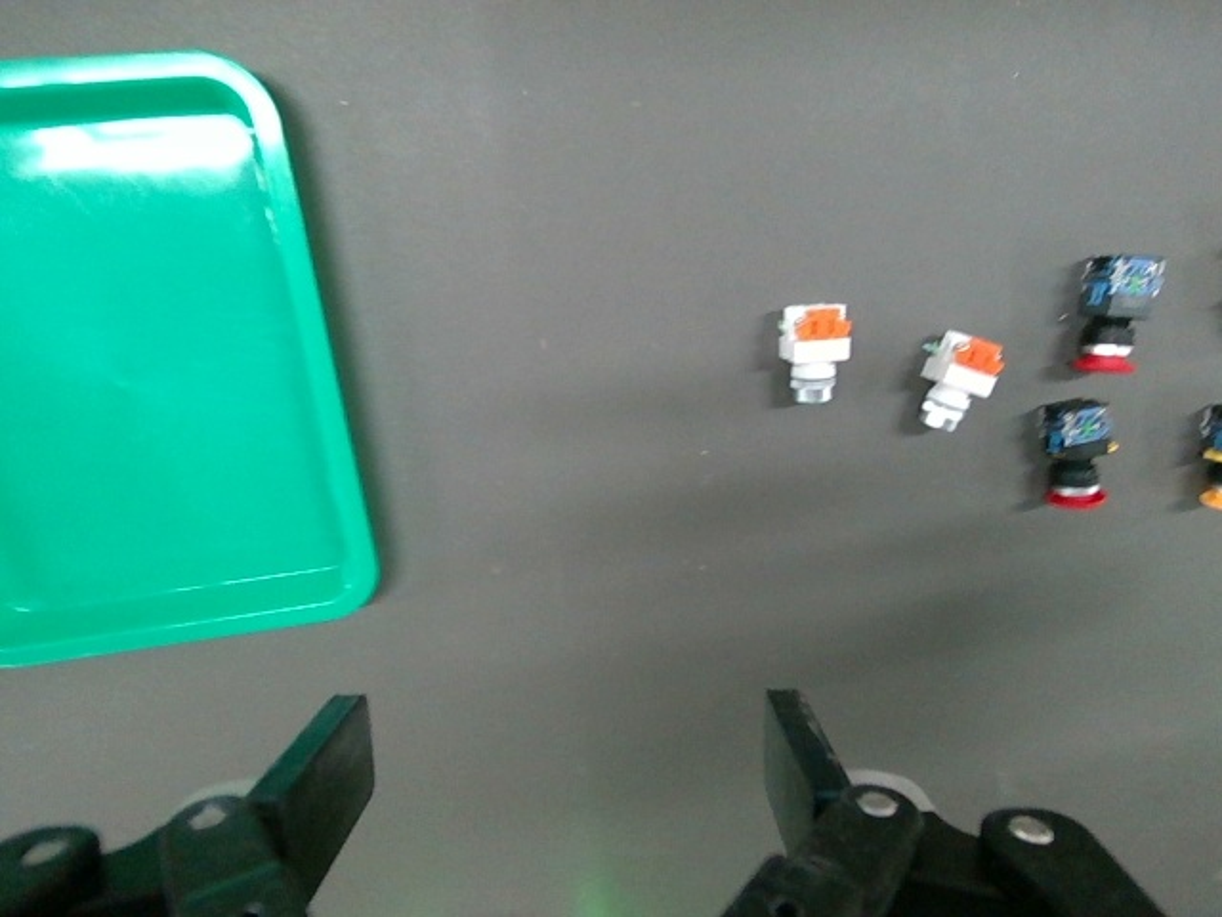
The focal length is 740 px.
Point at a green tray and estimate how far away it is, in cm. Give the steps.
Pixel: (180, 486)
Edge pixels: (156, 53), (190, 639)
Size in the image = √((190 - 156)² + (639 - 53)²) = 587 px
Actual size ≈ 34.0 cm
Distance = focal length × actual size / size in the image = 740 × 34.0 / 587 = 42.9 cm
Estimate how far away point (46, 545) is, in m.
0.47
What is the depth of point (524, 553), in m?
0.51
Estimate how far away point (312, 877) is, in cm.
12.1
